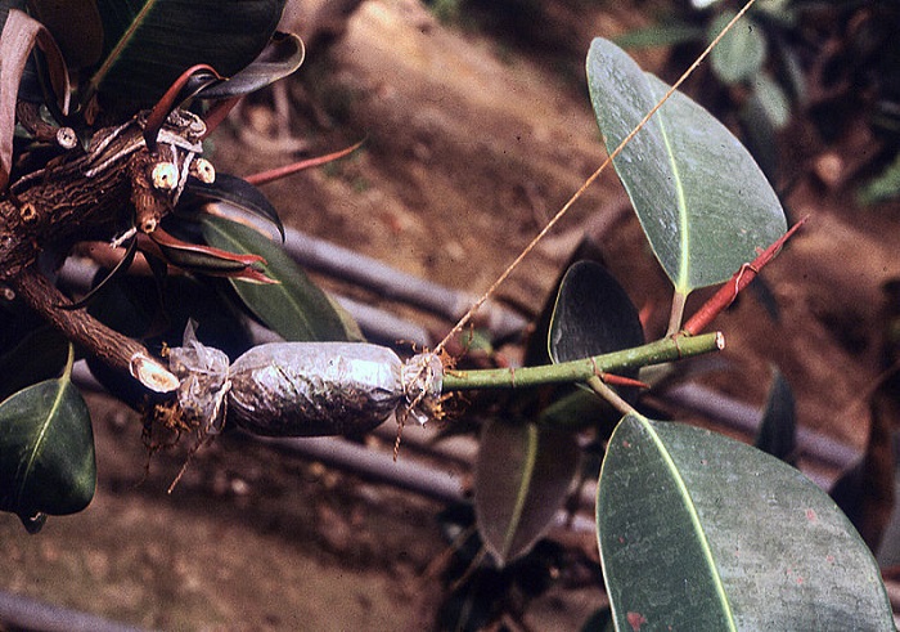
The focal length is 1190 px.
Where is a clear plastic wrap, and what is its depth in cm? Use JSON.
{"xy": [306, 388], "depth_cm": 64.0}
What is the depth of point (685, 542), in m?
0.662
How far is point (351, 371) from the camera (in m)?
0.642
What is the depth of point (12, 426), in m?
0.691
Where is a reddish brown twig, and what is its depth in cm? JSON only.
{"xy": [736, 285], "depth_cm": 69.0}
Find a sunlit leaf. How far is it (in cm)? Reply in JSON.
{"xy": [683, 175], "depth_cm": 78.2}
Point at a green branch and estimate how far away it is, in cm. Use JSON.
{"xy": [585, 366], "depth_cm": 68.5}
